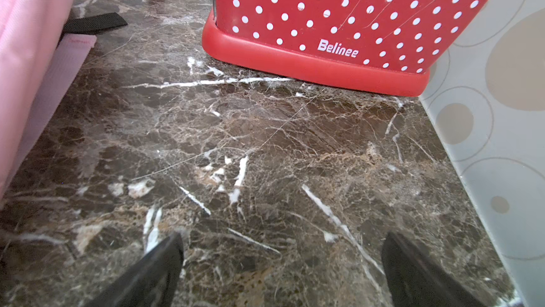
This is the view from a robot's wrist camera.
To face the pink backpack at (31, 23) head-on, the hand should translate 157 mm left and 82 mm up.
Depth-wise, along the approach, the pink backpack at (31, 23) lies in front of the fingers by 79 mm.
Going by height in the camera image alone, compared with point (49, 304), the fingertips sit higher.
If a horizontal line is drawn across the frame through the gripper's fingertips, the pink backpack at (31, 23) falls above it.
